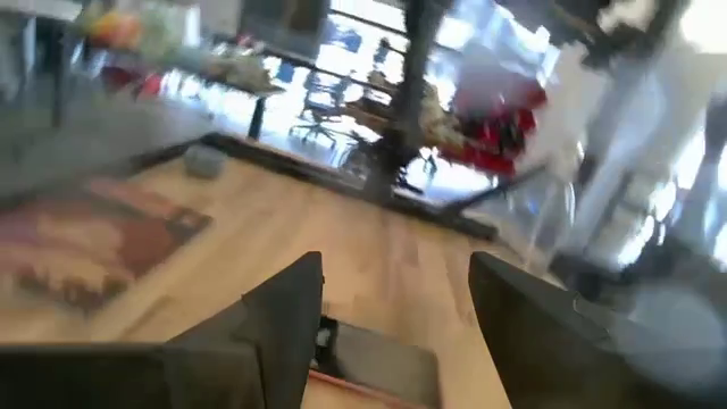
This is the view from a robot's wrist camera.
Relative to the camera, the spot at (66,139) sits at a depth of 2.506 m.
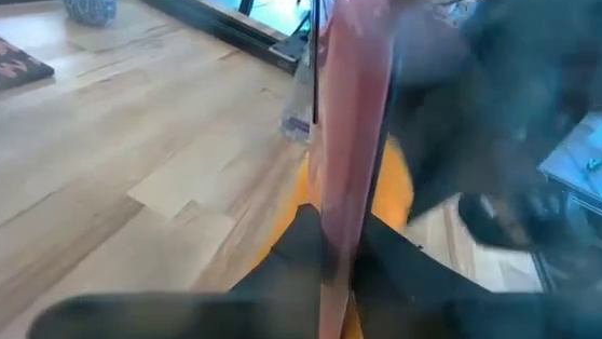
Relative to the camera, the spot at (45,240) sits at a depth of 0.239 m.
